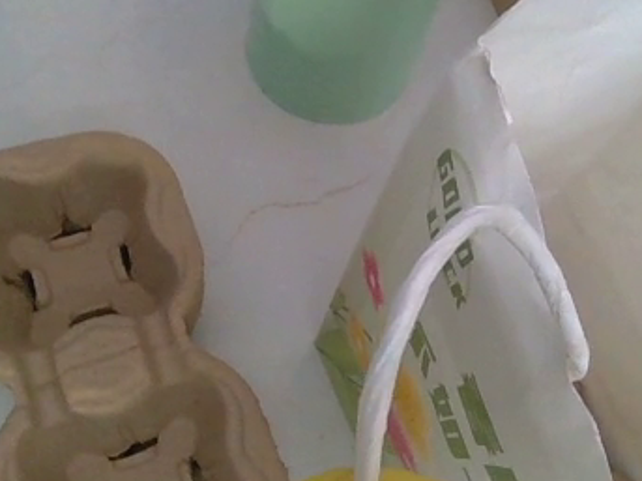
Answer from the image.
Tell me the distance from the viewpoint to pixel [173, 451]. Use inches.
12.9 inches
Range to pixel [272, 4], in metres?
0.381 metres
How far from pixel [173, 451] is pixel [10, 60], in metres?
0.253 metres
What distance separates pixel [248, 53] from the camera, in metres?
0.451 metres
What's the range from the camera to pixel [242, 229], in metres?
0.415 metres
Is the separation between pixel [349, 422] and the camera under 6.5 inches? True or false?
false
